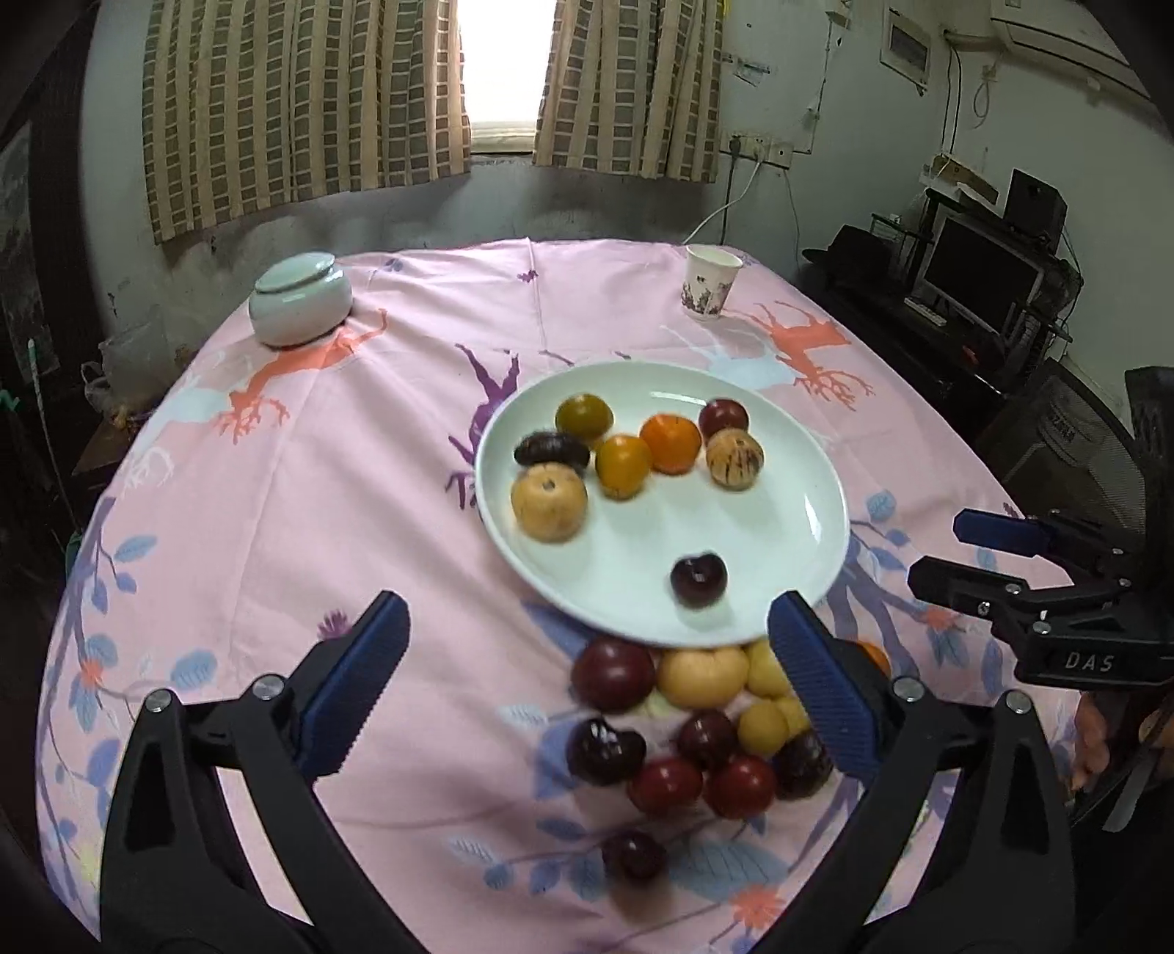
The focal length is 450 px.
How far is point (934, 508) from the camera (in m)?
0.32
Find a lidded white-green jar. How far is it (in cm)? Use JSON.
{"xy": [299, 296], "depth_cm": 41.3}
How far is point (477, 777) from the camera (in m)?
0.17
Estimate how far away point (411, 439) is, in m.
0.34
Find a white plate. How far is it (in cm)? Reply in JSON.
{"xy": [793, 529], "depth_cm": 29.4}
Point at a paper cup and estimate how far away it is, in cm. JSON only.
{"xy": [709, 281], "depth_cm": 49.8}
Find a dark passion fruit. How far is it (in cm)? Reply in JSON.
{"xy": [551, 450], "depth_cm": 28.6}
